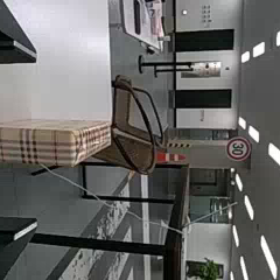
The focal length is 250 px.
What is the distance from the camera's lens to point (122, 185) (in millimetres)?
3530

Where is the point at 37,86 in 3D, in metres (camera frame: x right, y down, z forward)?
(-0.136, -0.071, 0.345)

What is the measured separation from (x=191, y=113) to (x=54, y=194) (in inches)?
336.75

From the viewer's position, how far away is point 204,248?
938.5cm

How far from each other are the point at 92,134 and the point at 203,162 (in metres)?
8.20

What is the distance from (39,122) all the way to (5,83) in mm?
61

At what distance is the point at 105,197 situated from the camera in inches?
89.10

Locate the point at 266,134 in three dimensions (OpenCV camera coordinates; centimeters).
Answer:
(300.6, -12.6, 586.0)

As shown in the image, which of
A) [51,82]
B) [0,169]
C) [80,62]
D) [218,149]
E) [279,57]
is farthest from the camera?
[218,149]

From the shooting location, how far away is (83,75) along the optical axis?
479 millimetres

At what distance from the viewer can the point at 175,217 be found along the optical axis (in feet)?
3.87

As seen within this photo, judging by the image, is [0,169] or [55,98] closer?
[55,98]

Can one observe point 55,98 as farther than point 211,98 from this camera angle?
No

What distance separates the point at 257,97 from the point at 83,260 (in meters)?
6.13

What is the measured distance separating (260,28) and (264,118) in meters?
2.45

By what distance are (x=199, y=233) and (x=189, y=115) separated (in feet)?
14.90

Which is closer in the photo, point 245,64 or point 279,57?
point 279,57

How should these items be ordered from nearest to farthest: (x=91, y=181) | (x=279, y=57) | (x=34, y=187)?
1. (x=34, y=187)
2. (x=91, y=181)
3. (x=279, y=57)

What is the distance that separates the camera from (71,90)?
0.44 m

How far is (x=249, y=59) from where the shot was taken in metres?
7.74

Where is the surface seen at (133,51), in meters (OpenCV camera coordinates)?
(-0.107, -1.519, 4.360)

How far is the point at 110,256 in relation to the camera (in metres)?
3.12

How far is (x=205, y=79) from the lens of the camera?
9.56 meters
